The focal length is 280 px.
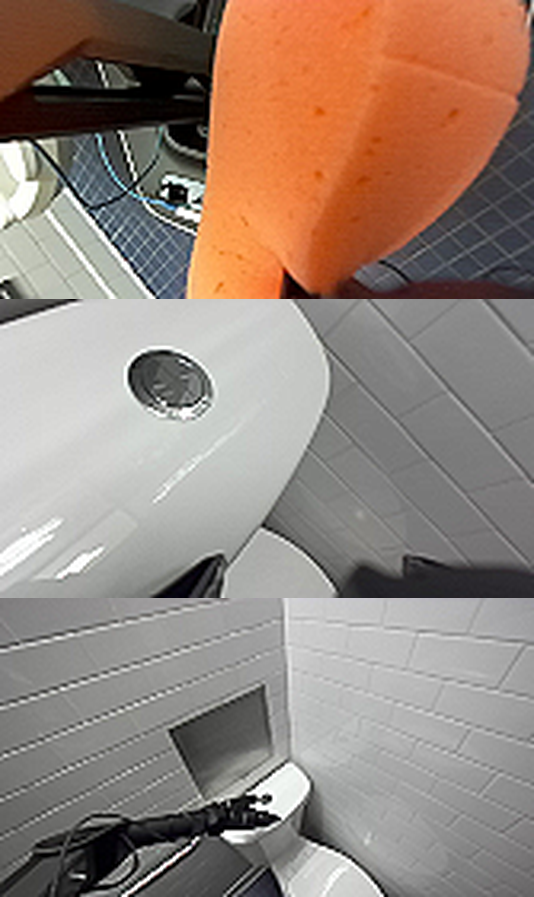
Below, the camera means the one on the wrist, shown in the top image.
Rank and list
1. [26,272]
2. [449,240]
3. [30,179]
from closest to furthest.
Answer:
[30,179]
[449,240]
[26,272]

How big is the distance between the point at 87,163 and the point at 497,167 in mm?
1208

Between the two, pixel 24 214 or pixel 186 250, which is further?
pixel 186 250

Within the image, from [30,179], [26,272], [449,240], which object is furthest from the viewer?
[26,272]

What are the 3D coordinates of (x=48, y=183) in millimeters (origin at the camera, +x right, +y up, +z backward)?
(-384, -56, -504)

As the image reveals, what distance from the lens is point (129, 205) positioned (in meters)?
0.98

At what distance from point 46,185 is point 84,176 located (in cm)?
60.1

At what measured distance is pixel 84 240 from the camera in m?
1.01

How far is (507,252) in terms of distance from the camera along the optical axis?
589 millimetres

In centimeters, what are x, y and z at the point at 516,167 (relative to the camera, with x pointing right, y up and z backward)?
(51.2, -3.0, -54.7)

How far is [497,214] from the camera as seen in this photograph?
0.57 meters

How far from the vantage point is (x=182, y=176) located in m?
0.48

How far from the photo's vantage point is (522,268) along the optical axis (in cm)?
58.7

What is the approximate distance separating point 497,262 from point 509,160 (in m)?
0.23

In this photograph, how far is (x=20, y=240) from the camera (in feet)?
2.91

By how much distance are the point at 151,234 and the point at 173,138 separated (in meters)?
0.65

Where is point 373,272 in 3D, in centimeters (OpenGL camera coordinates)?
(30.8, -32.4, -74.6)

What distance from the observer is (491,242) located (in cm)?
59.3

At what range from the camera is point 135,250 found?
1014mm

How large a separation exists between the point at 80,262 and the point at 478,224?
1.17m

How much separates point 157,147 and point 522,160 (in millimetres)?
702

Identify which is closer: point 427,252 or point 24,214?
point 24,214

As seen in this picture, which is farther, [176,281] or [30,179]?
[176,281]
